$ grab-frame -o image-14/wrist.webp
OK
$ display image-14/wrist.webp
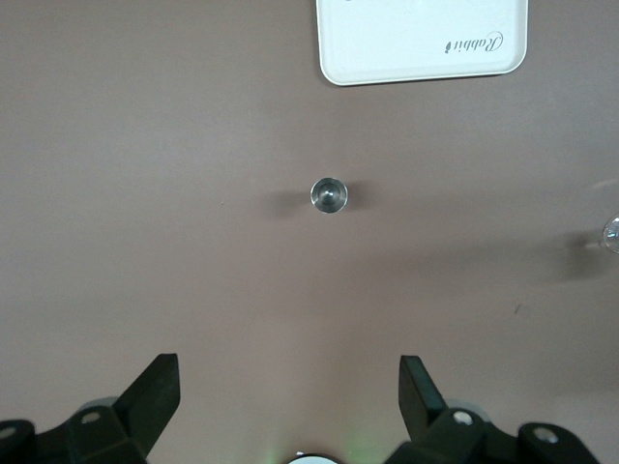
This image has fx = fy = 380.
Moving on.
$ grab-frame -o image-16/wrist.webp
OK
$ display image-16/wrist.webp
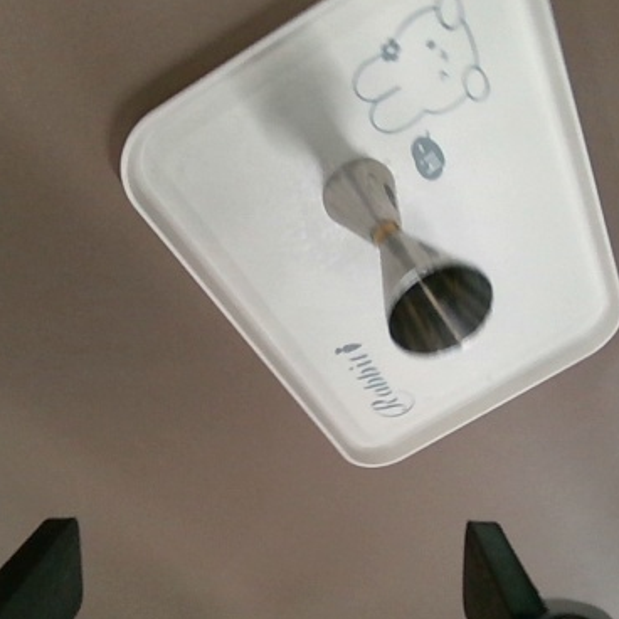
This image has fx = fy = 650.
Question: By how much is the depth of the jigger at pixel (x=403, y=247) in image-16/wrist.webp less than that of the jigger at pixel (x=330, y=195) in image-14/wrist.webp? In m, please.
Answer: 0.208 m

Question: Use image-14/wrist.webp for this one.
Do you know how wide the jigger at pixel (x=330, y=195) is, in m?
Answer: 0.048 m

